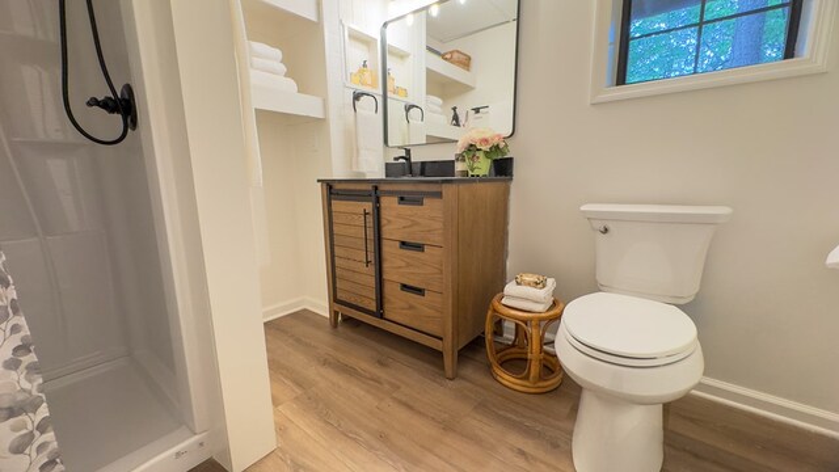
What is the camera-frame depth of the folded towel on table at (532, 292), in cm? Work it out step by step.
Edge pixels: (502, 292), (555, 288)
Real span across the view ≈ 22.4 cm
Span in the image = sqrt((555 - 502)^2 + (292 - 288)^2) = 53 px
Focal length ≈ 330 px
Depth = focal length * real span / span in the image = 330 * 22.4 / 53 = 139.5 cm
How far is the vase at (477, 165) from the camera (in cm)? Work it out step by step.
Edge pixels: (465, 159), (493, 159)
Real span across the view ≈ 14.1 cm
Span in the image = 493 - 465 = 28 px
Depth = focal length * real span / span in the image = 330 * 14.1 / 28 = 166.2 cm
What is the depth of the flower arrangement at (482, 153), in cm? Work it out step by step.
Edge pixels: (456, 152), (508, 152)
Real span across the view ≈ 25.6 cm
Span in the image = 508 - 456 = 52 px
Depth = focal length * real span / span in the image = 330 * 25.6 / 52 = 162.5 cm
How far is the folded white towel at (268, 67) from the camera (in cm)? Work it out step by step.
Edge pixels: (250, 62), (286, 70)
Real span across the view ≈ 19.9 cm
Span in the image = sqrt((286 - 250)^2 + (70 - 62)^2) = 37 px
Depth = focal length * real span / span in the image = 330 * 19.9 / 37 = 177.5 cm
